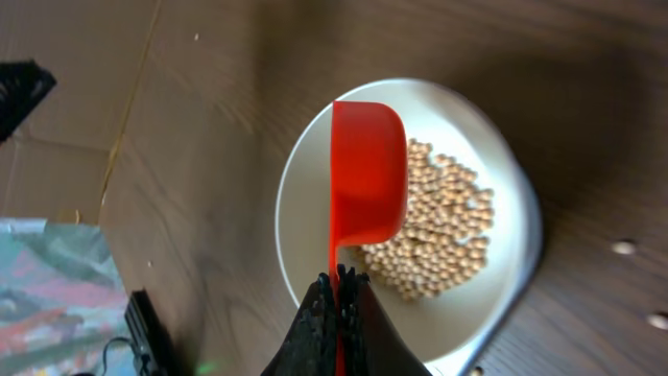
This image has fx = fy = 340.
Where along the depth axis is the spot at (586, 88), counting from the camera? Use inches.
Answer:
8.8 in
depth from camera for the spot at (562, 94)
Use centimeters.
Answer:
23.2 cm
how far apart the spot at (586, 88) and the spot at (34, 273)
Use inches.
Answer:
46.0 in
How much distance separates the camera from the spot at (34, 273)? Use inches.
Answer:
34.1 in
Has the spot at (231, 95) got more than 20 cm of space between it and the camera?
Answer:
yes
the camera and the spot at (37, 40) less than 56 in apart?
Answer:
yes
